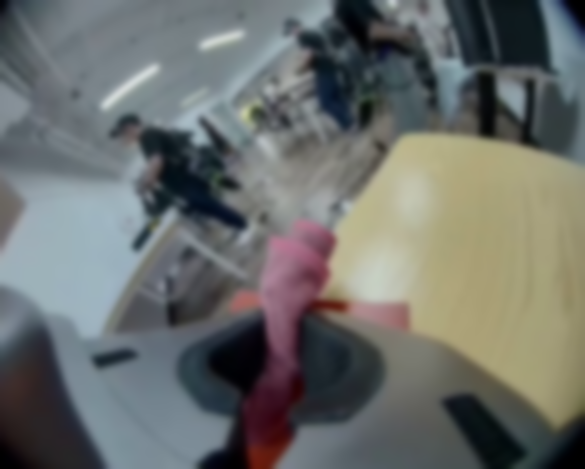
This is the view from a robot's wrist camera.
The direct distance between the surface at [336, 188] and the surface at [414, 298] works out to 1.42 m.
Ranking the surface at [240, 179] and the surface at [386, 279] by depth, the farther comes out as the surface at [240, 179].
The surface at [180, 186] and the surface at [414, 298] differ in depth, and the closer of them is the surface at [414, 298].
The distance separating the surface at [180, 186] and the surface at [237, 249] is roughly 0.84 m.
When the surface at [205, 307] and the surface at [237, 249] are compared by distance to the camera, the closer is the surface at [205, 307].
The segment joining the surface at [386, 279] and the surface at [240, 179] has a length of 3.47 m.
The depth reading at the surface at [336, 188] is 1.41 m.
